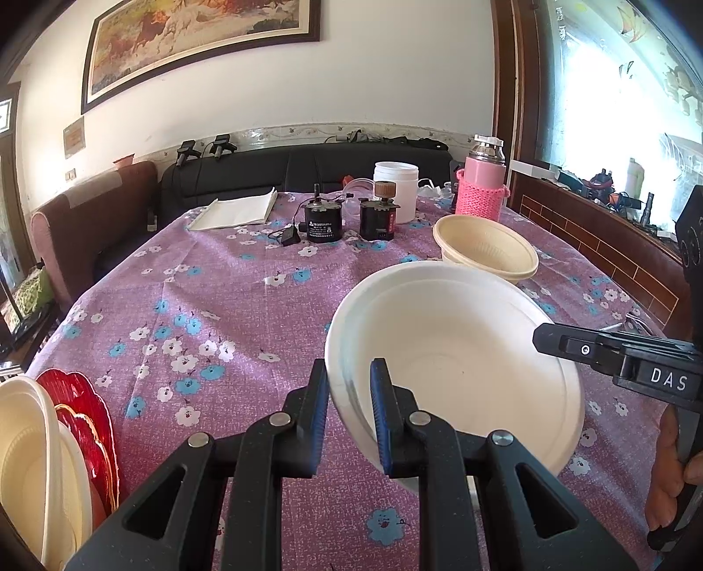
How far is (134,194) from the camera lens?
1.147m

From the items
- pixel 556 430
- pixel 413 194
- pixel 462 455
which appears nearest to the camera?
pixel 462 455

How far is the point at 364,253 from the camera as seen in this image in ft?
1.254

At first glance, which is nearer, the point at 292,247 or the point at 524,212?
the point at 292,247

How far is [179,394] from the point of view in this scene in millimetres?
175

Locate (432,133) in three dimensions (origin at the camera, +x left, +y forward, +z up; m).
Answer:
(-0.545, 1.501, 1.081)

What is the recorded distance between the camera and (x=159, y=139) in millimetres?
1262

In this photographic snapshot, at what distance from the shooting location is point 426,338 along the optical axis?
17.2cm

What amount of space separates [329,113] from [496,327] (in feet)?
5.560

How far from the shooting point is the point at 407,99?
136.9 centimetres

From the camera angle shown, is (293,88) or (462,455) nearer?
(462,455)

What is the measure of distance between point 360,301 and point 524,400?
0.122 meters

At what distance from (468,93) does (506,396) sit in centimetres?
202.1

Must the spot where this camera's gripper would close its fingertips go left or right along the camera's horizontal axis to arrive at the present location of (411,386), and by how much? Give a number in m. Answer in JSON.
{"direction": "right", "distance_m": 0.038}

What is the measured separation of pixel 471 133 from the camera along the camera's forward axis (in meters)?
1.512

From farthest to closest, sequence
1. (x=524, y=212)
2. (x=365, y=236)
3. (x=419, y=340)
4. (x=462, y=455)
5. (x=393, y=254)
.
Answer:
(x=524, y=212), (x=365, y=236), (x=393, y=254), (x=419, y=340), (x=462, y=455)

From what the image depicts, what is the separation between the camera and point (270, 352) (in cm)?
22.2

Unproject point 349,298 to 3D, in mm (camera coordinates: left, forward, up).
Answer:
(0, 147, -1)

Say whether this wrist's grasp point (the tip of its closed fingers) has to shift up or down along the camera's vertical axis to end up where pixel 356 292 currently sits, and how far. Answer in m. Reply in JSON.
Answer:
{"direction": "up", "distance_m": 0.037}

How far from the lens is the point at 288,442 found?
72 mm

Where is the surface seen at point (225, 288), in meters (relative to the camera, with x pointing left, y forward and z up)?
(0.148, 0.297, 0.009)

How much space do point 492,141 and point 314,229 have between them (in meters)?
0.319

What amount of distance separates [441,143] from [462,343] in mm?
1714

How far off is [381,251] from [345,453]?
290 millimetres

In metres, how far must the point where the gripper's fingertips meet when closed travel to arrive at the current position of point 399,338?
0.045

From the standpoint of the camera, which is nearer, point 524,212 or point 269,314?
point 269,314

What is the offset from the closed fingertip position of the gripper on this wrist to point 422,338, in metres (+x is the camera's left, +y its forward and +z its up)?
(-0.047, 0.040, 0.007)
